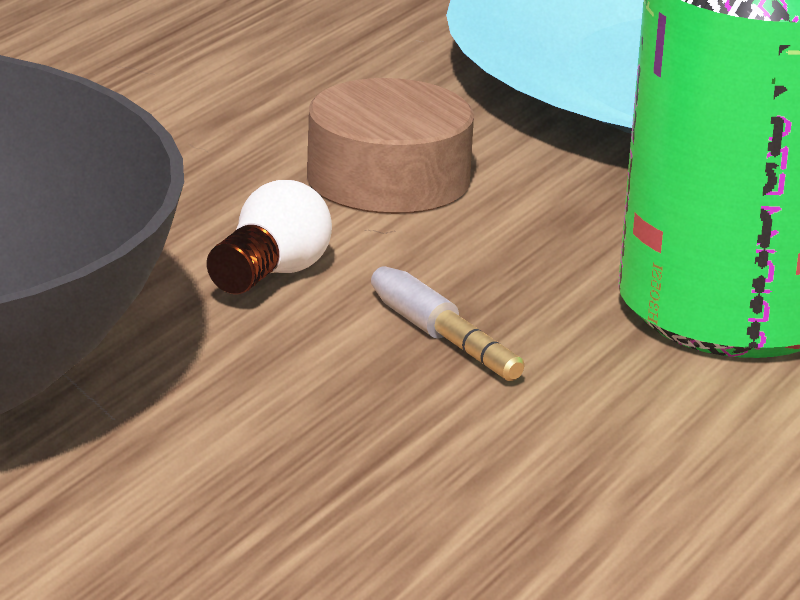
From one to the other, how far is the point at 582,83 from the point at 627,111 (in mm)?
23

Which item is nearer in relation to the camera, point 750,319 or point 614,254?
point 750,319

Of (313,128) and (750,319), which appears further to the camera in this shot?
(313,128)

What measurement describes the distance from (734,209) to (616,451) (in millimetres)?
67

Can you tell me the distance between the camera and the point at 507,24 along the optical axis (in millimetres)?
843

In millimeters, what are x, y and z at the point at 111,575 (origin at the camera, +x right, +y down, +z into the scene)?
(-60, 58, 584)

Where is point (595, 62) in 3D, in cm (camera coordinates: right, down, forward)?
(5.9, -7.2, 84.2)

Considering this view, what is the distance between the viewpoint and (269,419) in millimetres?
646

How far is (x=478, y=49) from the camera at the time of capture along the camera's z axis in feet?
2.664

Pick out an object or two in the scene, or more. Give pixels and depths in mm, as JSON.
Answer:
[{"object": "plug", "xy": [443, 320], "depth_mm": 679}, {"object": "bulb", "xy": [272, 236], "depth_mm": 694}]

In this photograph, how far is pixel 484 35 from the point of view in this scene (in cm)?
82.7

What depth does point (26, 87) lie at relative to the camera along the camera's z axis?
690 mm

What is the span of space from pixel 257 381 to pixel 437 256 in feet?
0.276

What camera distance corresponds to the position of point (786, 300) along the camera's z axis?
67.1 cm

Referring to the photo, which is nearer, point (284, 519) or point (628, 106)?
point (284, 519)

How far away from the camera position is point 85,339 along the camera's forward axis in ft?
1.992

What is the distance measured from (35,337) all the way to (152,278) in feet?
0.398

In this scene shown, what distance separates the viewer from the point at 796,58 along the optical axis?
0.642 m
